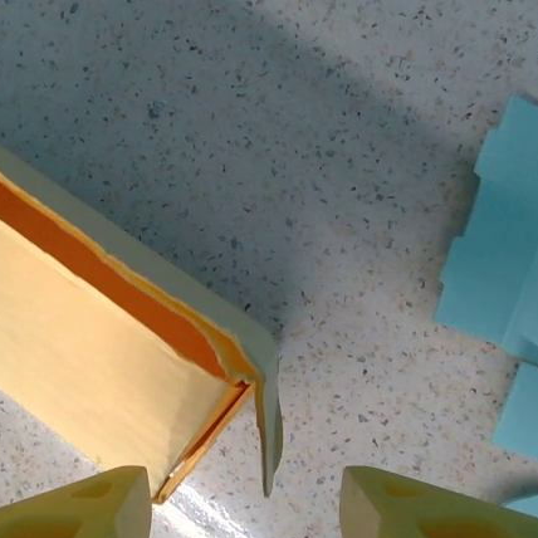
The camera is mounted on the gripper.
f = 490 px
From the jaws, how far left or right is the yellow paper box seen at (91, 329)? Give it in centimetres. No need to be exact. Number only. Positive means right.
-4

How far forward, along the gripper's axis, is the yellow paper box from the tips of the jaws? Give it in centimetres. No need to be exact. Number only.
4

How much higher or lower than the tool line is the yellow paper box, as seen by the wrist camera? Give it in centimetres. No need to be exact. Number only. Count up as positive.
1

